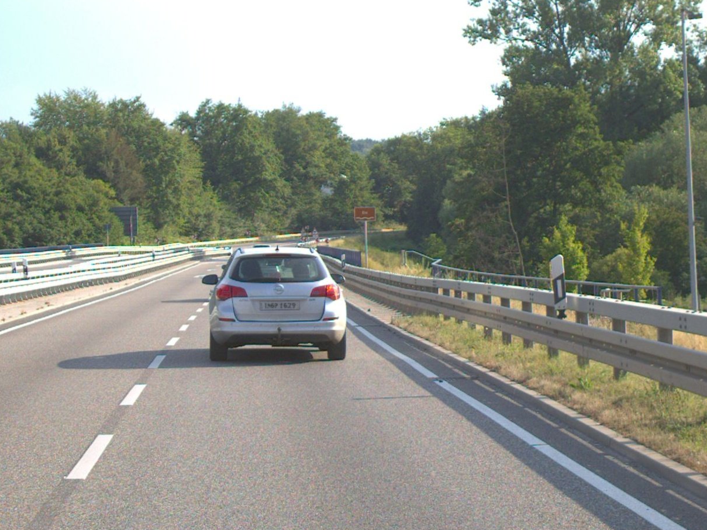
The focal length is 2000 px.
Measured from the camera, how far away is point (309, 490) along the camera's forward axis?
43.5 ft

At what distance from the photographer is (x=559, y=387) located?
21.2 metres

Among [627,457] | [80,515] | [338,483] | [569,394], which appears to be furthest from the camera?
[569,394]

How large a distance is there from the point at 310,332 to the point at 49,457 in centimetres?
936

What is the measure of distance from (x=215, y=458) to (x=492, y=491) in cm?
283

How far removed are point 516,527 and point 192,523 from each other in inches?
73.2

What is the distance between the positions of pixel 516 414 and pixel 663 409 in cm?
287

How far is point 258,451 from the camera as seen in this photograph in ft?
52.1

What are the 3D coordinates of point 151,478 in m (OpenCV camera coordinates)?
(-1.41, 1.48, 13.92)

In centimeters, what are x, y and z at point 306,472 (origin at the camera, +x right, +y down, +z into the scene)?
(-34, 147, 1433)

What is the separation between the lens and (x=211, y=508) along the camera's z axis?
1243cm

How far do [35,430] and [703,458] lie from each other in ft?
21.5

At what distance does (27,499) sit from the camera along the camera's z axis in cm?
1242

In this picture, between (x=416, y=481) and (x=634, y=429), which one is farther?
(x=634, y=429)

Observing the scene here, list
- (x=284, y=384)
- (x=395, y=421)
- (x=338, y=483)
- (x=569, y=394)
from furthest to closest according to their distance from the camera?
1. (x=284, y=384)
2. (x=569, y=394)
3. (x=395, y=421)
4. (x=338, y=483)

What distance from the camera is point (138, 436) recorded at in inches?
680

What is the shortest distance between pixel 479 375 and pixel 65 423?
775cm

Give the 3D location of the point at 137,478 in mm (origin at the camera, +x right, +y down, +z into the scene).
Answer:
(-1502, 1478, 13914)

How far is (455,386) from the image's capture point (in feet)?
79.1

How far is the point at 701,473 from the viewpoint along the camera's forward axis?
43.0ft

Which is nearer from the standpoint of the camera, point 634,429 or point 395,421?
point 634,429

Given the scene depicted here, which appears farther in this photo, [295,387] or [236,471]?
[295,387]

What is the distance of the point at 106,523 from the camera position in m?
11.5
